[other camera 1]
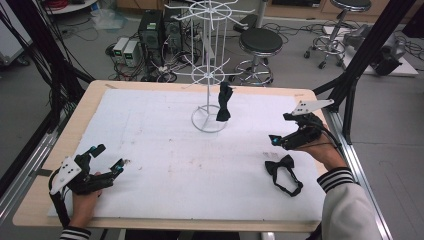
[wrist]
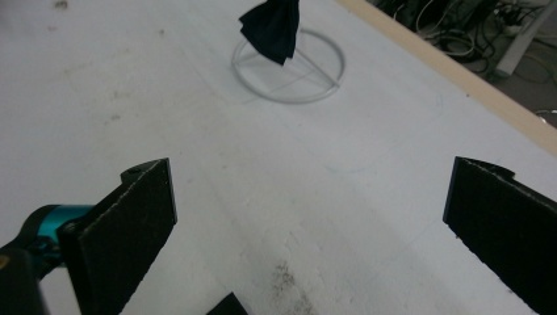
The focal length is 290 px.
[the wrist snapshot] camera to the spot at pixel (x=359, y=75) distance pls About 33.6 cm
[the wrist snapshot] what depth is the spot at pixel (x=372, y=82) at About 33.2 cm
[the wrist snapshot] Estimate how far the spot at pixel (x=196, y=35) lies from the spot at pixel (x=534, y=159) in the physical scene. About 40.2 cm
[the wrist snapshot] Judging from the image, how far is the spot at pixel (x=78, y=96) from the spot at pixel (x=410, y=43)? About 42.7 cm
